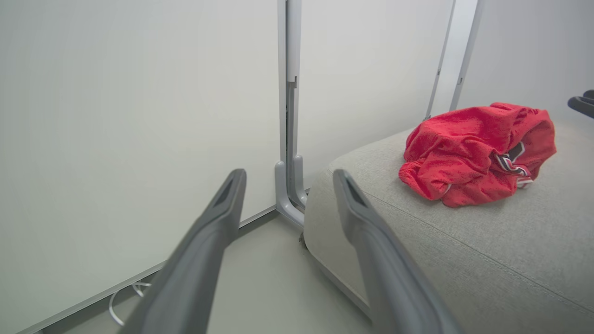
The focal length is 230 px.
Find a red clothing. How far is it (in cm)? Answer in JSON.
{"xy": [479, 149], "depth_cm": 32.7}
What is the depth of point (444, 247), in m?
0.324
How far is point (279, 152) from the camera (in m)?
0.757
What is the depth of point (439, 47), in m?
1.273
